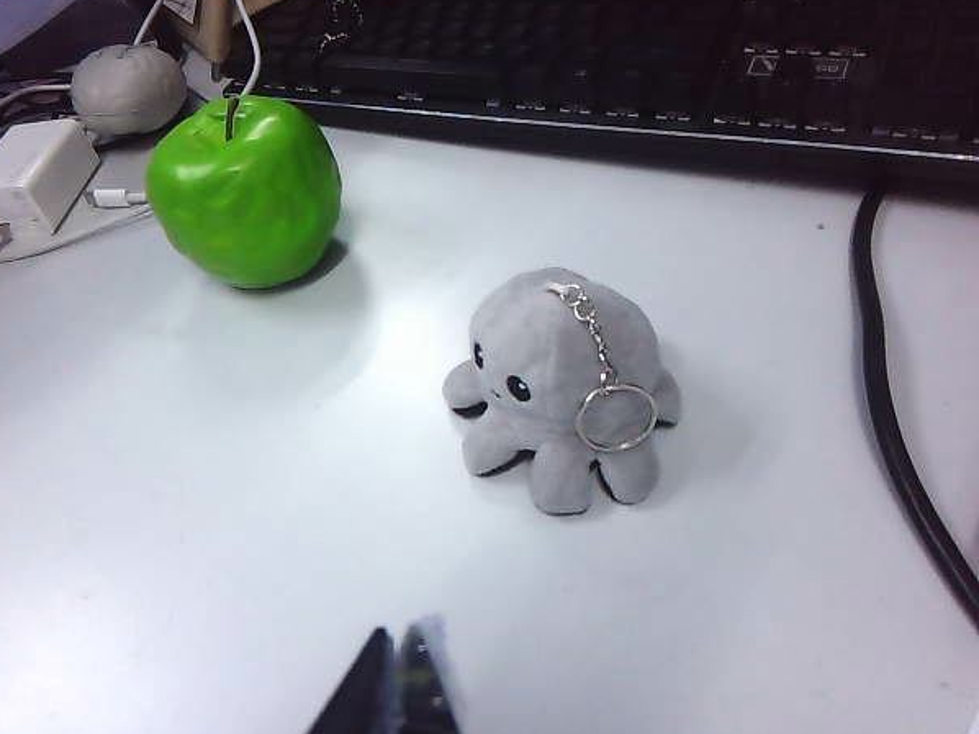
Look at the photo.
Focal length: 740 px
Is the green apple at (x=246, y=192) leftwards compared to the claw? Return a boolean.
=> True
In this image, is the octopus at (x=559, y=387) less than 3in from the tips of the fingers? Return a boolean.
=> False
What is the remaining forward travel for the fingers to reach the green apple at (x=246, y=192) (inches)? Number only.
=> 8.8
